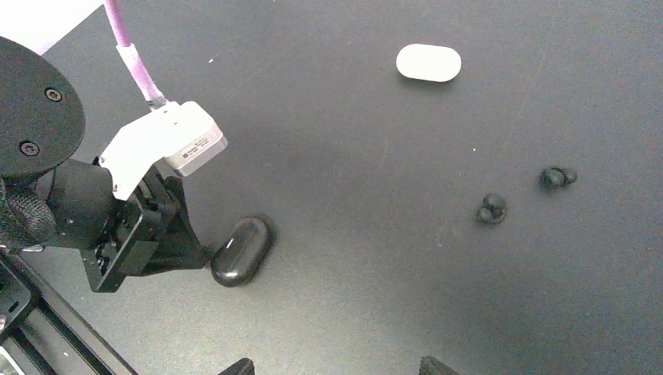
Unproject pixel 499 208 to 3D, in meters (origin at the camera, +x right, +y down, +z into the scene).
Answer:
(0.149, 0.017, 0.291)

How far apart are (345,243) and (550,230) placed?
0.570ft

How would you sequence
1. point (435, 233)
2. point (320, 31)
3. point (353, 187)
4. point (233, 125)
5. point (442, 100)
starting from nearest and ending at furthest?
point (435, 233) → point (353, 187) → point (442, 100) → point (233, 125) → point (320, 31)

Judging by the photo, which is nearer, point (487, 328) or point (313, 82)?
point (487, 328)

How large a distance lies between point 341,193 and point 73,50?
1.583 ft

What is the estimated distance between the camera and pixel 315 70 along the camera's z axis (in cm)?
40.6

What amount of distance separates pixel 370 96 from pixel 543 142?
7.01 inches

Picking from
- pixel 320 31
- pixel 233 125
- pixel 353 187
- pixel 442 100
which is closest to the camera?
pixel 353 187

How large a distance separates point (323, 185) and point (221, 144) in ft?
0.406

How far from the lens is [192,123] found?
22.5cm

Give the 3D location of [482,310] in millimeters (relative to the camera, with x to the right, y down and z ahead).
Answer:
(122, 96, 264)

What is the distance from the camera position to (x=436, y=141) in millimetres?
337

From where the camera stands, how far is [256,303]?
294 mm

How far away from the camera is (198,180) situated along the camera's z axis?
1.186ft

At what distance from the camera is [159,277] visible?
31.8 centimetres

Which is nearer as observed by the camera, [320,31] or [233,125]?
[233,125]

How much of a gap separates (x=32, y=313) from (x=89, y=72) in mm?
329

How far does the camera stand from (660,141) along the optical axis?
11.93 inches

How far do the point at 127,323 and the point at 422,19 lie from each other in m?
0.459

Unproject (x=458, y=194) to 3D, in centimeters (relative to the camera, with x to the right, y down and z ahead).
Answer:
(12.0, 0.6, 30.9)

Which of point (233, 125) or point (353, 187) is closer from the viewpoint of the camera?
point (353, 187)

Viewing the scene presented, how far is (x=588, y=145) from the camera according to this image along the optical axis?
0.311 m

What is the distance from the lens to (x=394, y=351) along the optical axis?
261 millimetres
